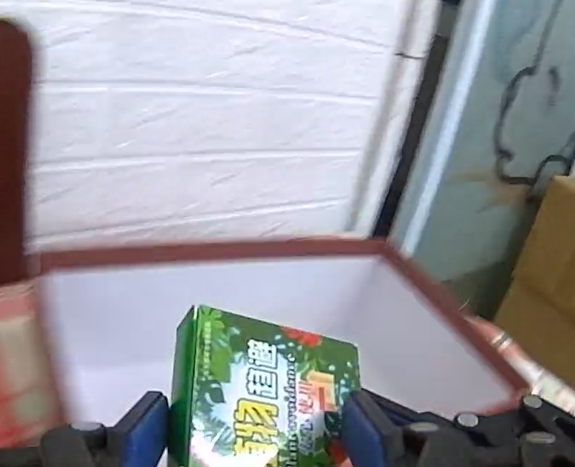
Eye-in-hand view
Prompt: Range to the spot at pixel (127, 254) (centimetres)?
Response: 34 cm.

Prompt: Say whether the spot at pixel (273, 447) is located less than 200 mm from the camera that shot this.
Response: Yep.

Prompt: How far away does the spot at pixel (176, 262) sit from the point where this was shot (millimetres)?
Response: 359 mm.

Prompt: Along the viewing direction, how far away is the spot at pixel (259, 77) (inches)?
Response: 23 in.

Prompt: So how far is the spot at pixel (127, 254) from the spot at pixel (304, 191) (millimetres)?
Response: 404 mm.

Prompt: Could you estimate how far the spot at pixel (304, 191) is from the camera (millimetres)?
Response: 714 mm.

